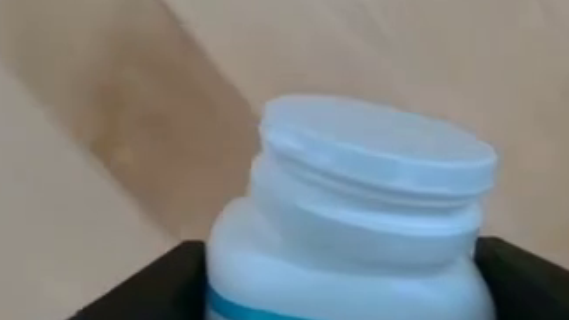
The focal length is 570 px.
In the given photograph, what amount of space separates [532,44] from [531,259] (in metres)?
0.109

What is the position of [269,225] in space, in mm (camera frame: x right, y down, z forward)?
(-2, 10, 89)

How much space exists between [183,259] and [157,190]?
0.083m

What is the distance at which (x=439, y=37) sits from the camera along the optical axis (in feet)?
0.586

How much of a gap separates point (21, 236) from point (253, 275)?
0.118 meters

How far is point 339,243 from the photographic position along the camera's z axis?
0.085 metres

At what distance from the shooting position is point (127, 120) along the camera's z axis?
171mm

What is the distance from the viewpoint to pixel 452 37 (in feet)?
0.588

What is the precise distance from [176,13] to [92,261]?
82mm

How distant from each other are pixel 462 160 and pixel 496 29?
0.358 ft

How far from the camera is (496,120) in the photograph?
0.618 ft

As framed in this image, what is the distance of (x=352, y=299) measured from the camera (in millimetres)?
84

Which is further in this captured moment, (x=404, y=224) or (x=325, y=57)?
(x=325, y=57)

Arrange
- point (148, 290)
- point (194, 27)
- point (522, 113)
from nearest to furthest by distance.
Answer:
point (148, 290) → point (194, 27) → point (522, 113)

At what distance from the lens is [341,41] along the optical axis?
175 mm

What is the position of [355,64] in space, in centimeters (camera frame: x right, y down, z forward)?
(2.2, -2.9, 17.7)

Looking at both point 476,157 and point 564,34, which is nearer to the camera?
point 476,157

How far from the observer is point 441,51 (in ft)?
0.590

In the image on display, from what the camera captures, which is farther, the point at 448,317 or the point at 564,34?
the point at 564,34

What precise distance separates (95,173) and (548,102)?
0.485ft

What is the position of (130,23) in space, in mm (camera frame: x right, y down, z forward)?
(-44, -39, 164)

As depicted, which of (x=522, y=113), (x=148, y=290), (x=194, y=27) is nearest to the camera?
(x=148, y=290)

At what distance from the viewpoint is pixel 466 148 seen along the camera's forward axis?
3.76 inches
